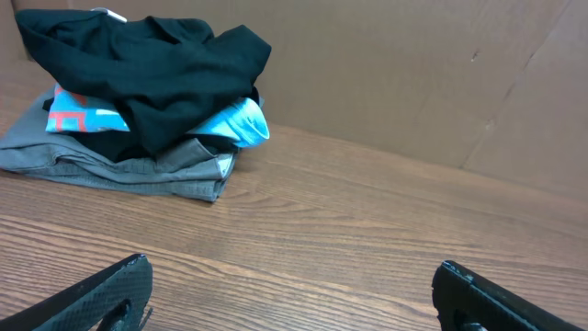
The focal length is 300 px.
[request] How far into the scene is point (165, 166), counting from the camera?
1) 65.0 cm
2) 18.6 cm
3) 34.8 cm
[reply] 3
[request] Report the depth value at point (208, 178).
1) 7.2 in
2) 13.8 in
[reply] 2
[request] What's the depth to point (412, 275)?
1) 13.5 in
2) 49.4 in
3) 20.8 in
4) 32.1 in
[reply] 1
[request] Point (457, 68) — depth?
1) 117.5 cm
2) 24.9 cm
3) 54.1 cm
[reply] 3
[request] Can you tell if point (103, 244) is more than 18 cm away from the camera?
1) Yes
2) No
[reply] 1
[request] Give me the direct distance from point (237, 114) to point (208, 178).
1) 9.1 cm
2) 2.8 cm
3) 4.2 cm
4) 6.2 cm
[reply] 1
